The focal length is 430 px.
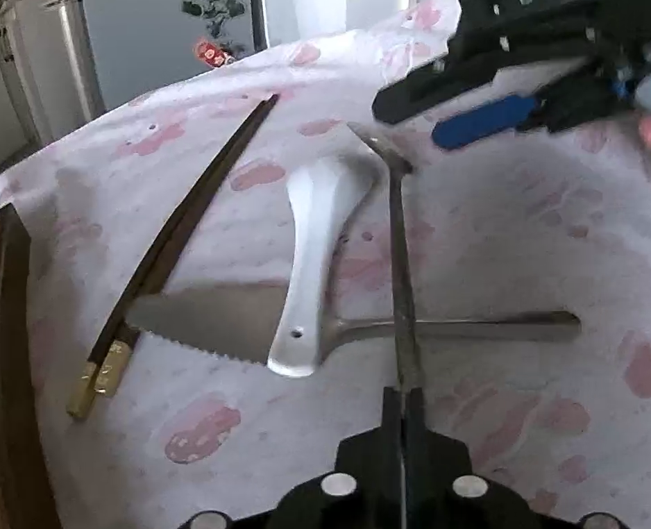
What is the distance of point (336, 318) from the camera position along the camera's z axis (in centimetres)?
16.3

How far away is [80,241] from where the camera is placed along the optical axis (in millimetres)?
213

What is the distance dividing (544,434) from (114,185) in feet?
0.883

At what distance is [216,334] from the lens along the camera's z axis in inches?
6.34

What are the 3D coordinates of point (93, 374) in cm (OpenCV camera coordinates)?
(-9.3, 4.0, 14.6)

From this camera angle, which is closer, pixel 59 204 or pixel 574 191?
pixel 574 191

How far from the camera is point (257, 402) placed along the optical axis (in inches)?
5.52

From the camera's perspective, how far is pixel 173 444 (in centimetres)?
13.0

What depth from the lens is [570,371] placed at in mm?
135

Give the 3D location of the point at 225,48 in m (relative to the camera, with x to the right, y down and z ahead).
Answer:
(-0.233, -0.464, 0.825)

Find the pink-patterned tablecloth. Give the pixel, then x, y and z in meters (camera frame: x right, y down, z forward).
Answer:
(649, 277), at (0.154, 0.004, 0.162)

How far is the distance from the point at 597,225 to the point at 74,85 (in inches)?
32.82

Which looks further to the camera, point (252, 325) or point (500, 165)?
point (500, 165)

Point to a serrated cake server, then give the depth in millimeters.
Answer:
[212, 329], 163 millimeters

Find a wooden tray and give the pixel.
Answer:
(7, 305)

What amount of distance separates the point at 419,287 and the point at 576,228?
0.095m

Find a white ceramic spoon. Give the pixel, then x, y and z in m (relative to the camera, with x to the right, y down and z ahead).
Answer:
(312, 263), at (-0.005, 0.000, 0.174)

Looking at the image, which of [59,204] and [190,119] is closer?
[59,204]

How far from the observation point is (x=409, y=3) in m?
0.786

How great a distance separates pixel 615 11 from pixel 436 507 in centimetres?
15.1

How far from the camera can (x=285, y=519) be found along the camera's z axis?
0.217ft
